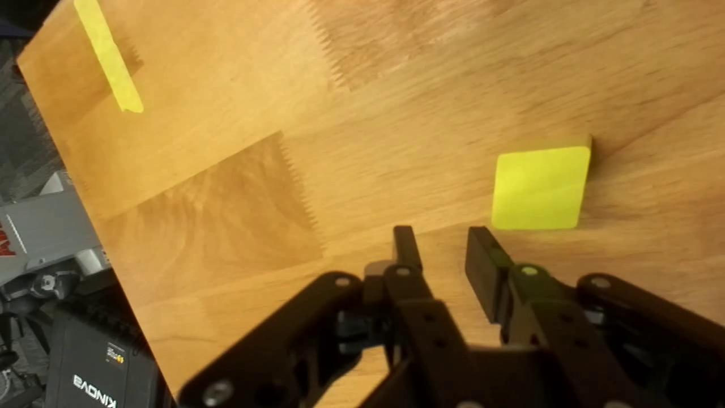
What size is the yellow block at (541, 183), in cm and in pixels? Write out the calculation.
Real size ≈ 2.9 cm
Edges: (541, 149), (541, 229)
Size in pixels = 229 - 149 = 80 px
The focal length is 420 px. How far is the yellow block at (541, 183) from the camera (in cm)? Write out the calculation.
Distance from the camera = focal length × real size / size in pixels = 420 × 2.9 / 80 = 15.2 cm
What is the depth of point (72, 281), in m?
1.636
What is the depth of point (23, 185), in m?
2.110
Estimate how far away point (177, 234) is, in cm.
30.6
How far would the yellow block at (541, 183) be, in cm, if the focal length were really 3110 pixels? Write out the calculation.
Distance from the camera = focal length × real size / size in pixels = 3110 × 2.9 / 80 = 112.7 cm
